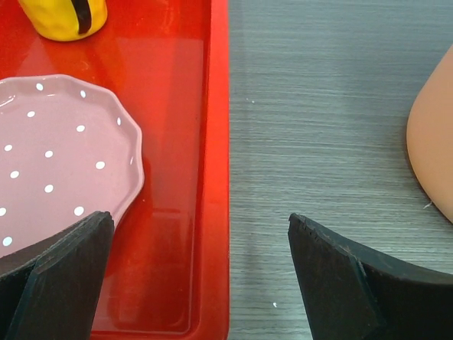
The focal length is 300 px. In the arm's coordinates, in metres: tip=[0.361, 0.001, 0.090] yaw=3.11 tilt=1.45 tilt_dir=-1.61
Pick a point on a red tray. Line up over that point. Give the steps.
Red tray: pixel (159, 53)
Where the gripper would land: (202, 222)
Offset right in the image ≈ -0.047 m
Offset up in the image ≈ 0.231 m
Image right, in the arm's axes = (cos(yaw), sin(yaw)) = (cos(3.11), sin(3.11)) = (-1.000, 0.032)
Image up, in the arm's axes = (-sin(yaw), cos(yaw)) = (-0.032, -1.000)
Move = offset right · image right + offset up · image up = -0.047 · (-1.000, 0.032) + 0.231 · (-0.032, -1.000) = (0.040, -0.233) m
New position = tip + move = (0.361, 0.001) + (0.040, -0.233) = (0.401, -0.232) m
Length of the move = √(0.040² + (-0.233)²) = 0.236 m
Already lined up (within 0.02 m)? 0.236 ≥ 0.02, so no
